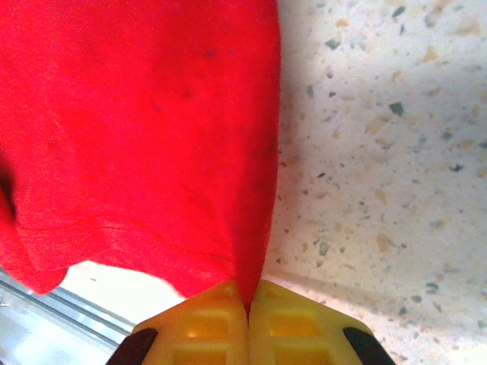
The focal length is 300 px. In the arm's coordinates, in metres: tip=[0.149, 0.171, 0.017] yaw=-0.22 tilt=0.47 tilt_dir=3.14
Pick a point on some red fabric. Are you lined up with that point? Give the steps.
Red fabric: at (139, 104)
Going straight down, the gripper lands at: (264, 269)
Gap right in the image: about -0.034 m
Gap up in the image: about 0.055 m
Image right, in the arm's axes = (cos(yaw), sin(yaw)) = (cos(-0.22), sin(-0.22)) = (0.976, -0.218)
Image up, in the arm's axes = (-sin(yaw), cos(yaw)) = (0.218, 0.976)
Move = gap right * image right + gap up * image up = -0.034 * (0.976, -0.218) + 0.055 * (0.218, 0.976) = (-0.021, 0.061) m
Target = tip + move = (0.149, 0.171) + (-0.021, 0.061) = (0.128, 0.232) m
Length of the move = sqrt((-0.021)^2 + 0.061^2) = 0.065 m
Lined up (within 0.02 m)? 0.065 >= 0.02, so no
